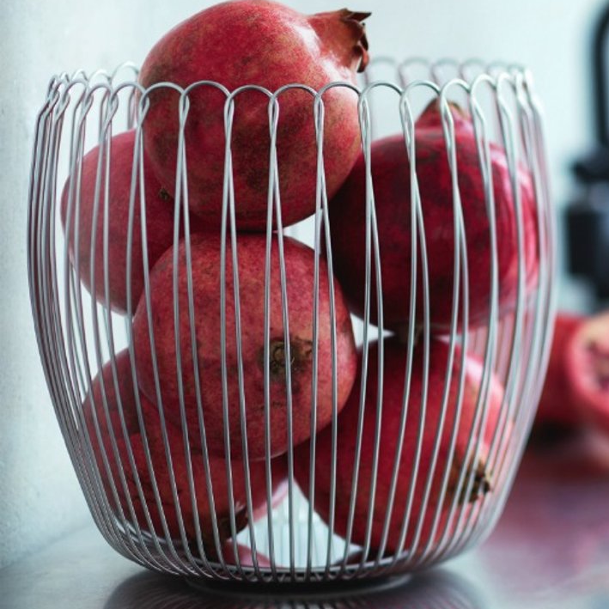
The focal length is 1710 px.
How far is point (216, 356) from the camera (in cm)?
71.3
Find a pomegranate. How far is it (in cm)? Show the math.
Position in the image: (266, 65)
Edges: (173, 191), (343, 8)
Apparent size = √((343 − 173)² + (191 − 8)²) = 250 px
True size ≈ 10.5 cm
Distance from the camera = focal length × true size ÷ apparent size = 1710 × 10.5 ÷ 250 = 71.8 cm
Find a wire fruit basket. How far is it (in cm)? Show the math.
Position in the image: (295, 319)
Edges: (55, 399), (552, 234)
Apparent size = √((552 − 55)² + (399 − 234)²) = 524 px
True size ≈ 23.3 cm
Distance from the camera = focal length × true size ÷ apparent size = 1710 × 23.3 ÷ 524 = 76.0 cm
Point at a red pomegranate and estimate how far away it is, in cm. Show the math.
Position in the image: (435, 225)
Edges: (335, 267), (530, 183)
Apparent size = √((530 − 335)² + (267 − 183)²) = 212 px
True size ≈ 9.5 cm
Distance from the camera = focal length × true size ÷ apparent size = 1710 × 9.5 ÷ 212 = 76.6 cm
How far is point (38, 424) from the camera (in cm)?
85.8
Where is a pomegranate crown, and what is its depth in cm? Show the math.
Position in the image: (344, 34)
Edges: (324, 12), (368, 61)
Apparent size = √((368 − 324)² + (61 − 12)²) = 66 px
True size ≈ 2.8 cm
Distance from the camera = focal length × true size ÷ apparent size = 1710 × 2.8 ÷ 66 = 72.5 cm
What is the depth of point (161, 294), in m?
0.719
